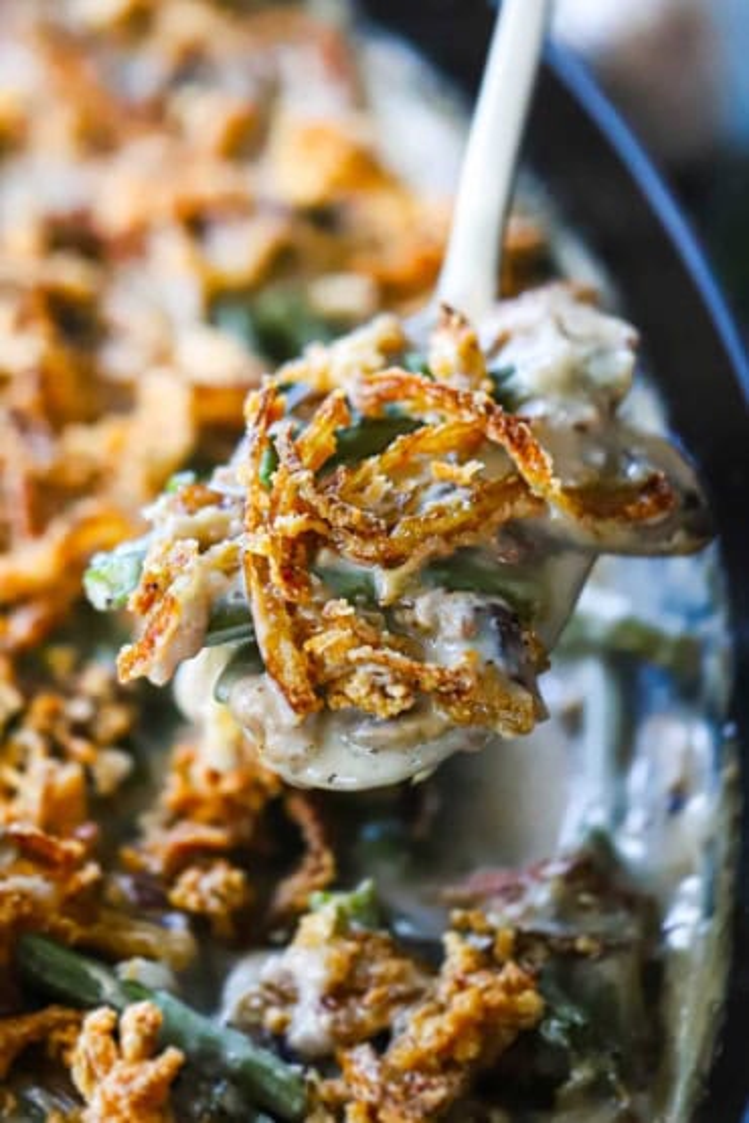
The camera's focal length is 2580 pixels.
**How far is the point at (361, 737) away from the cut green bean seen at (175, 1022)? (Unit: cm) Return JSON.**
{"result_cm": 4.9}

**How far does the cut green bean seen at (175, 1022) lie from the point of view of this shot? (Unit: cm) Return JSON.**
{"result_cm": 33.4}

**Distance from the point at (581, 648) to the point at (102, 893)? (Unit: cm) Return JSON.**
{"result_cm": 8.4}

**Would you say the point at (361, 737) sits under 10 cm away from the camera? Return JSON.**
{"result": false}

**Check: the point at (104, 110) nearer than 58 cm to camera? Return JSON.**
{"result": true}

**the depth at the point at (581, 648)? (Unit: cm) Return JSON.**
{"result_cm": 39.0}

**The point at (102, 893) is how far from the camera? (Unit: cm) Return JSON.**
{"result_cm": 35.4}

